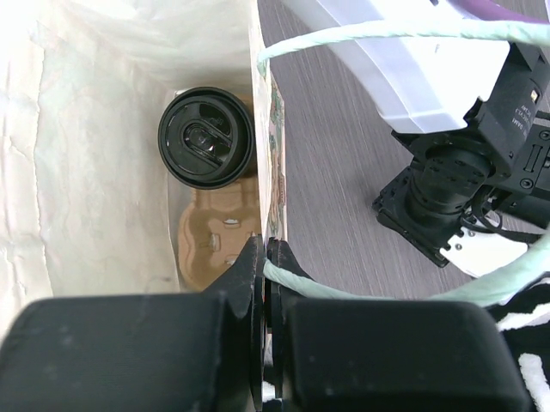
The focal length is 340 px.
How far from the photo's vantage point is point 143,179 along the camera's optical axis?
0.303 metres

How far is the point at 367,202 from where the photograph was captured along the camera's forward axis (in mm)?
453

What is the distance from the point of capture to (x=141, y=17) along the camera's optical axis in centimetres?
21.5

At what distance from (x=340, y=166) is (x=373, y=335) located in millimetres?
424

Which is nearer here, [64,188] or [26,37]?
[26,37]

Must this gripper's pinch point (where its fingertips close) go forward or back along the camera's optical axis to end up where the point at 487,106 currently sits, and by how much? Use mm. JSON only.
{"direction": "forward", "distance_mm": 25}

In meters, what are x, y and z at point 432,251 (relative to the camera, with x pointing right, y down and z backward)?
(0.159, 0.047, -0.340)

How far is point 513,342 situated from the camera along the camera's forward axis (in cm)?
42.8

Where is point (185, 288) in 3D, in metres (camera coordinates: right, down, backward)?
(-0.096, 0.088, -0.354)

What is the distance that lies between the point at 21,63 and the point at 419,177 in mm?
283

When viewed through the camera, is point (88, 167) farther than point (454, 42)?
Yes

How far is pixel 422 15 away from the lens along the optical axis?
0.141m

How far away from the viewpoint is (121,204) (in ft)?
0.896

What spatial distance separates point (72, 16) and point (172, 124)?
9.9 cm

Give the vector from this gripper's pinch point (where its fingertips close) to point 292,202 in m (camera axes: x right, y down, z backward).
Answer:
(0.023, -0.022, -0.280)

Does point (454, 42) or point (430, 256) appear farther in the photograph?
point (430, 256)

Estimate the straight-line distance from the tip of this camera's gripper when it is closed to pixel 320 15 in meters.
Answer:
0.106

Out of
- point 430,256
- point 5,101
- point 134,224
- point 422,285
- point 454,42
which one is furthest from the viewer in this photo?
point 422,285

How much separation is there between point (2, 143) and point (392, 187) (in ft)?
1.101

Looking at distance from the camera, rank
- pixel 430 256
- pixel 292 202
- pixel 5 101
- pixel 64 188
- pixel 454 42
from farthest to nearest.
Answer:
pixel 292 202, pixel 430 256, pixel 64 188, pixel 5 101, pixel 454 42

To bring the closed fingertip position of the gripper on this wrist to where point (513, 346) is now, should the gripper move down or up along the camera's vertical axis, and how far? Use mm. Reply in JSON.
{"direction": "down", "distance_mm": 161}

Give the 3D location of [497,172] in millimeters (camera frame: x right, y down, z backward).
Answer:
(130, -20, -196)

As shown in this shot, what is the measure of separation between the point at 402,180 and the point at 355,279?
0.503 ft

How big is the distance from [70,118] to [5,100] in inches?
1.73

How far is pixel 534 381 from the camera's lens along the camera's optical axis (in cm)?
37.7

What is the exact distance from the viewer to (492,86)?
0.565ft

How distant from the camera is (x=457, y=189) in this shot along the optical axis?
22.9cm
